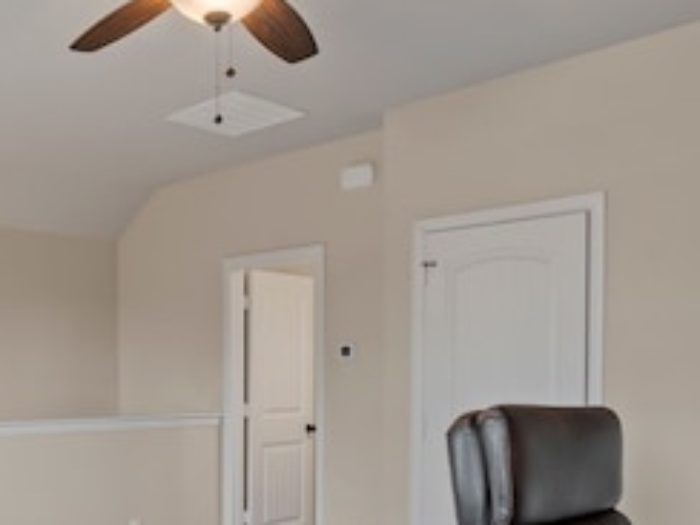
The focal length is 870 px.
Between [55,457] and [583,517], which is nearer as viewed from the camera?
[583,517]

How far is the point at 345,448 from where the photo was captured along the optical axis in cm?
499

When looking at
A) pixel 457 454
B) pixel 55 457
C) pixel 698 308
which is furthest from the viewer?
pixel 55 457

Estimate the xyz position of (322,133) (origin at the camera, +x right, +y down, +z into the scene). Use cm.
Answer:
(-19, -69, 507)

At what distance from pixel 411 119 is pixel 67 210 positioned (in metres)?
2.60

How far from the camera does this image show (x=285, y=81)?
4.21 meters

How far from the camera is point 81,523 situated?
4.56 metres

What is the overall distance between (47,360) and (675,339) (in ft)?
13.1

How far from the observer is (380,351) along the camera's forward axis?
494 centimetres

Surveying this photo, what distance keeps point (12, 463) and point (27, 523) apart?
0.34 metres

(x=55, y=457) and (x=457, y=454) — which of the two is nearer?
(x=457, y=454)

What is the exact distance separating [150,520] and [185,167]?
228 cm

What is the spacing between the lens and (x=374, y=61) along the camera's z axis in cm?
401

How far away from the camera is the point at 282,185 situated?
5.47m

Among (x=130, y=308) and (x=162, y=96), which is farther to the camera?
(x=130, y=308)

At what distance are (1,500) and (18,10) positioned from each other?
244 cm

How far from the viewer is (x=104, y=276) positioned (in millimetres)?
6380

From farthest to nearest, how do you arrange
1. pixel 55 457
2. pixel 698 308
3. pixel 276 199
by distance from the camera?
1. pixel 276 199
2. pixel 55 457
3. pixel 698 308

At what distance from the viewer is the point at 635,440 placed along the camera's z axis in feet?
12.5

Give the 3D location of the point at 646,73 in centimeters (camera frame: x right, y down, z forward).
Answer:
(112, -72, 399)

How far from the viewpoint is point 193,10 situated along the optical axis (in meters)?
2.42

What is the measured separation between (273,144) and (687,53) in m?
2.19

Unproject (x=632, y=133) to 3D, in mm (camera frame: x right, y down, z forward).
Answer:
(1081, -485, 3993)
